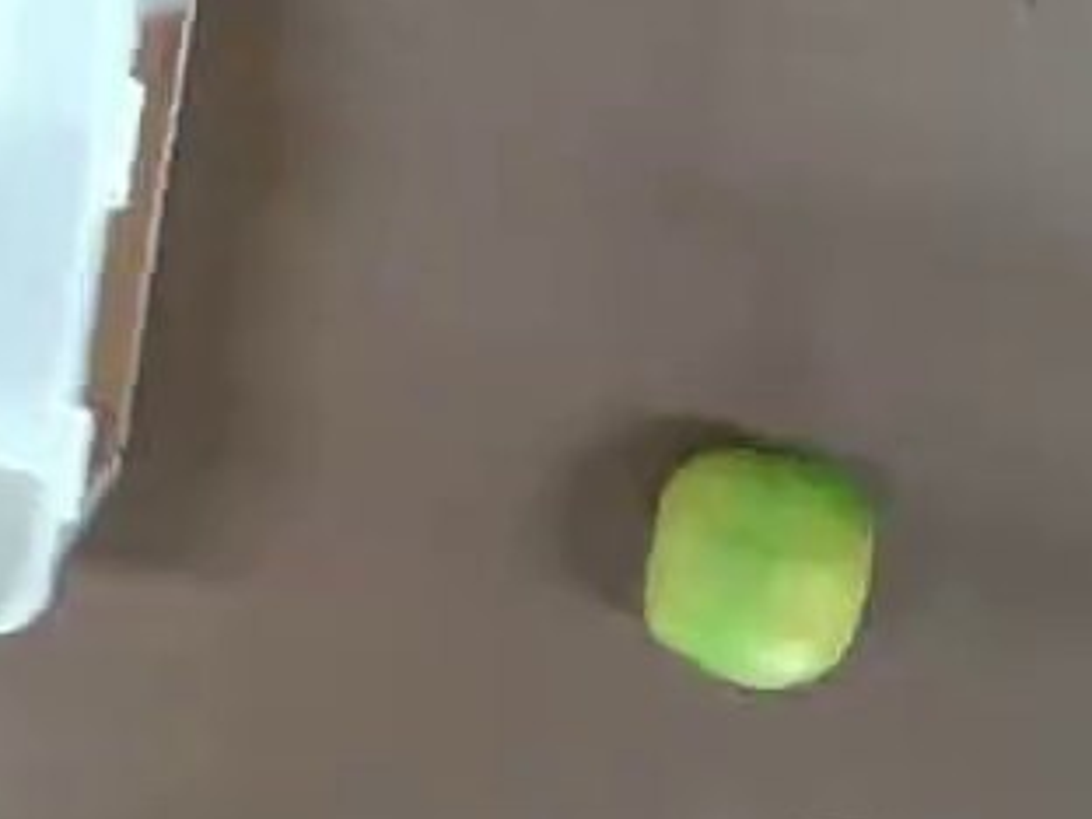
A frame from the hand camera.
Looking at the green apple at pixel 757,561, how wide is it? Approximately 0.075 m.
